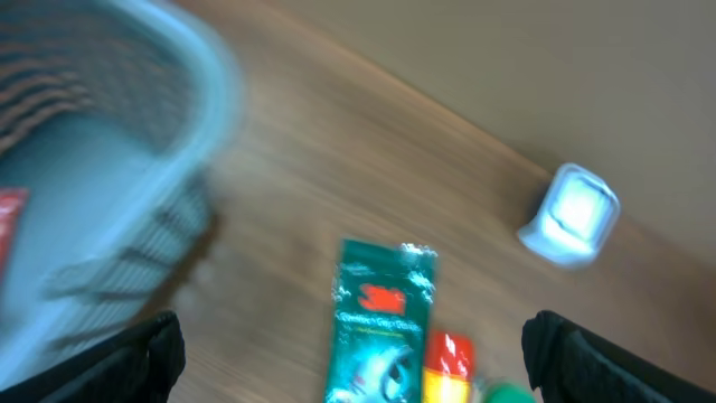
### the spot at pixel 581,132 vs the spot at pixel 75,125, which is further away
The spot at pixel 581,132.

### Which sits further from the lens, the spot at pixel 319,344 or the spot at pixel 195,124?
The spot at pixel 319,344.

### Please report the distance between the lens and the spot at pixel 238,341.
452 millimeters.

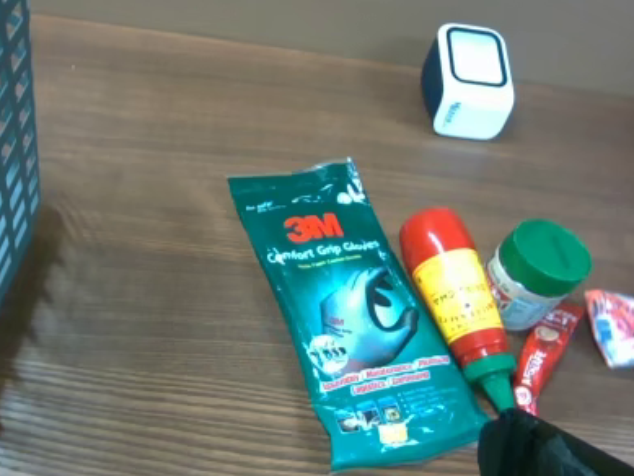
### the spot at pixel 610,43 vs the spot at pixel 383,173, which is further away
The spot at pixel 610,43.

### Which sits further from the lens, the spot at pixel 212,163 or the spot at pixel 264,93?
The spot at pixel 264,93.

### Please report the distance between the lens and the spot at pixel 294,250.
485 millimeters.

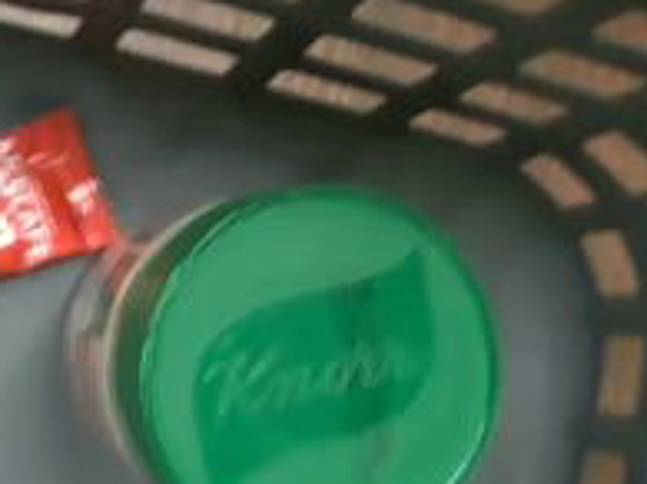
### the spot at pixel 336,246 vs the spot at pixel 429,210, which is further away
The spot at pixel 429,210.

### Which sits further from the lens, the spot at pixel 200,379 or the spot at pixel 200,174?
The spot at pixel 200,174.

### Please report the distance between the lens and the spot at pixel 77,121.
251 millimeters.

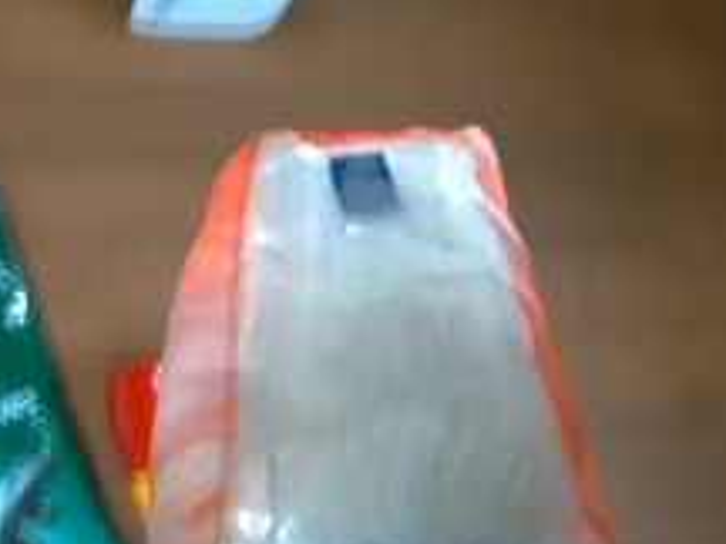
### the spot at pixel 374,92 vs the spot at pixel 720,240, which is further away
The spot at pixel 720,240.

### Please report the distance between the lens and the spot at pixel 613,152.
743 millimeters.

